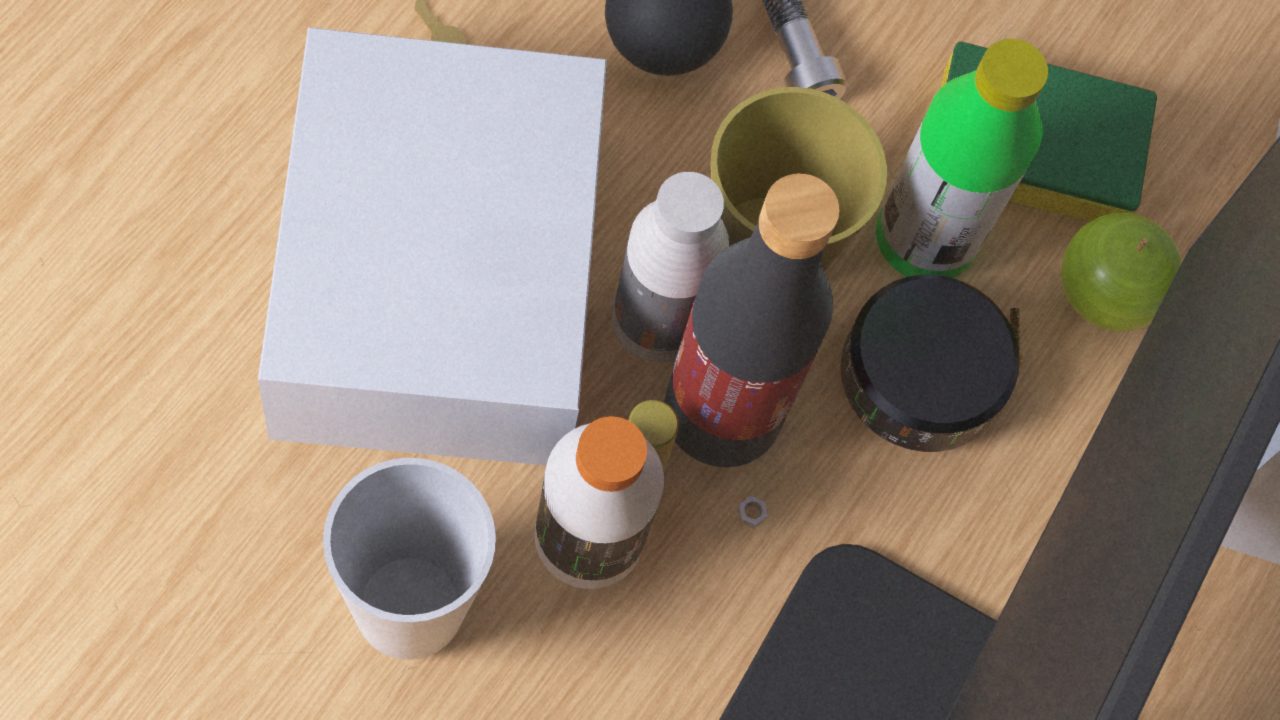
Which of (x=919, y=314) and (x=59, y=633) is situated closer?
(x=59, y=633)

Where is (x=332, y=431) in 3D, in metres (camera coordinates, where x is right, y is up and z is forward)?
(-0.147, -0.034, 1.021)

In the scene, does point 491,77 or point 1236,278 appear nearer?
point 1236,278

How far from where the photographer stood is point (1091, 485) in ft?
2.78

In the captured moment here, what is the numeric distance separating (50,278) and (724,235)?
0.34 m

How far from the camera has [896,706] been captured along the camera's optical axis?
1009mm

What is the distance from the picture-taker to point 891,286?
3.495 feet

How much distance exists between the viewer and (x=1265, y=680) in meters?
1.04

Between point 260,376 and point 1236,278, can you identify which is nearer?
point 1236,278

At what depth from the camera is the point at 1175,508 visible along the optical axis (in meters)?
0.62

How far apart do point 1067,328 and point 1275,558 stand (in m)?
0.15

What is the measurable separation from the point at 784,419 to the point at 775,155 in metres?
0.14

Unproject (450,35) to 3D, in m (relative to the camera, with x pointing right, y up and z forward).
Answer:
(-0.100, 0.171, 1.128)

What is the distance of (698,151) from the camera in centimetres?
112.1

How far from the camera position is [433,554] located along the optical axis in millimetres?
1009

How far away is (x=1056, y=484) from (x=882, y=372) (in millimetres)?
109

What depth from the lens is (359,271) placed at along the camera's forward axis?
98.7 cm
